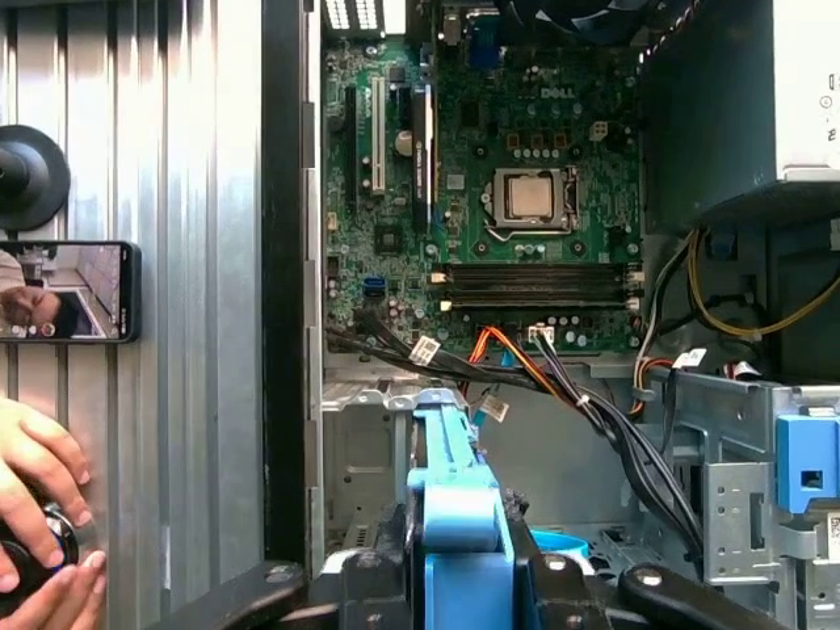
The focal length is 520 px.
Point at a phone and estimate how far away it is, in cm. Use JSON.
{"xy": [68, 292], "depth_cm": 39.7}
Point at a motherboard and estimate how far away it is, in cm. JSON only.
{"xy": [482, 177], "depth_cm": 40.1}
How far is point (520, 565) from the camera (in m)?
0.118
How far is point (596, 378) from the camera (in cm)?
41.3
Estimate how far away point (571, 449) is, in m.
0.421
